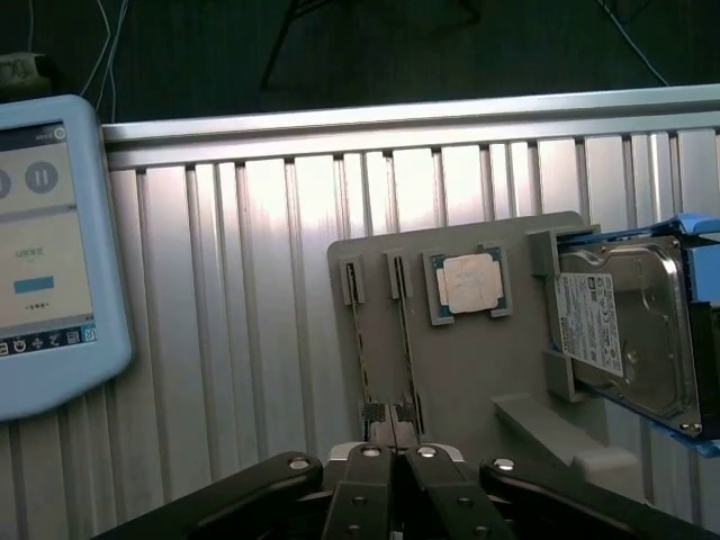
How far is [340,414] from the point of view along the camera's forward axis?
356 mm

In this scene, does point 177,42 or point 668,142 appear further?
point 177,42

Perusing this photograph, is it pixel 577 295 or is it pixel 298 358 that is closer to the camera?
pixel 577 295

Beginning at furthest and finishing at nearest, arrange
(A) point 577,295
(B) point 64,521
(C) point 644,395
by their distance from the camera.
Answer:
1. (B) point 64,521
2. (A) point 577,295
3. (C) point 644,395

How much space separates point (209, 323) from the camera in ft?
1.170

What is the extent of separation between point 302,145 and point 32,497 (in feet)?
1.173

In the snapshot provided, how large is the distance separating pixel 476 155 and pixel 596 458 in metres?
0.238

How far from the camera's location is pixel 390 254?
33.0cm

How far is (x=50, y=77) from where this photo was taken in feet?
3.899

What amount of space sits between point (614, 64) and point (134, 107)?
132.0cm

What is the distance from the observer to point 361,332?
1.152 ft

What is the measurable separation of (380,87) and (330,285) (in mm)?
972

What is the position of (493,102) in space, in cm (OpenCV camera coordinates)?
(11.0, -14.2, 36.1)

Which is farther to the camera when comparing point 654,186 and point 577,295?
point 654,186

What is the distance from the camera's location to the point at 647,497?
36.8 cm

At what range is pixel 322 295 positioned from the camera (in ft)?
1.172

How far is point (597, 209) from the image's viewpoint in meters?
0.364

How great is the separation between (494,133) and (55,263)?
1.160ft

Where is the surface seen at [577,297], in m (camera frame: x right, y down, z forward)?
(0.149, 0.015, 0.301)

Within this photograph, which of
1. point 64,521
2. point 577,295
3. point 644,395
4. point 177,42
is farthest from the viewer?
point 177,42

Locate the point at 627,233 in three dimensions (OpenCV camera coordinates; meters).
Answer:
(0.153, -0.024, 0.251)

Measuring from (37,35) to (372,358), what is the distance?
55.80 inches

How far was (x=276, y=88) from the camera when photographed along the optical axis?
46.23 inches
